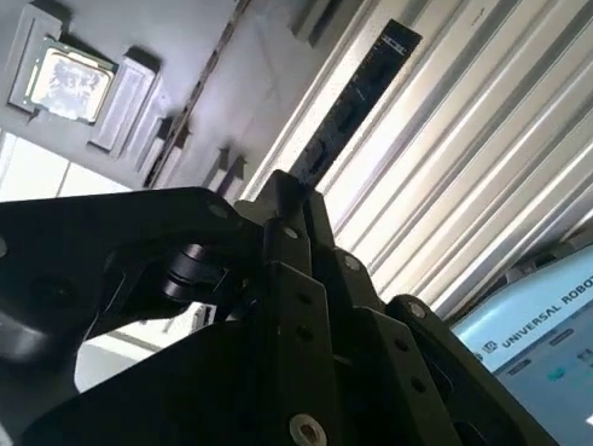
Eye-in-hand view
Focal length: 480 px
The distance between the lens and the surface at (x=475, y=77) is 26 centimetres.
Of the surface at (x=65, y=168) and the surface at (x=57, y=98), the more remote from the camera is the surface at (x=65, y=168).
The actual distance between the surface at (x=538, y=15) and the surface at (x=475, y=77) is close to 4 centimetres.
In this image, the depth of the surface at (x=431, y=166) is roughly 29 centimetres.
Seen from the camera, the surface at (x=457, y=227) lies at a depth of 32 centimetres.
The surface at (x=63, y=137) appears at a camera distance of 25 centimetres.
